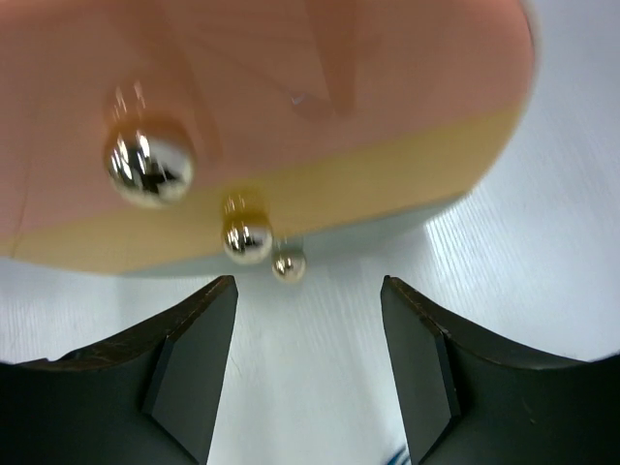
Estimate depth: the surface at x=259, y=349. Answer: 0.287 m.
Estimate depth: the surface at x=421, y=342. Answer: 0.094 m.
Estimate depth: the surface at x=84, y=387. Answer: 0.052 m.
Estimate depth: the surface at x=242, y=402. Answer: 0.280 m.
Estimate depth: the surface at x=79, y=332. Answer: 0.318 m.
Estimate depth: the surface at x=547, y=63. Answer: 0.296 m.
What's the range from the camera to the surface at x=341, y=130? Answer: 0.124 m.
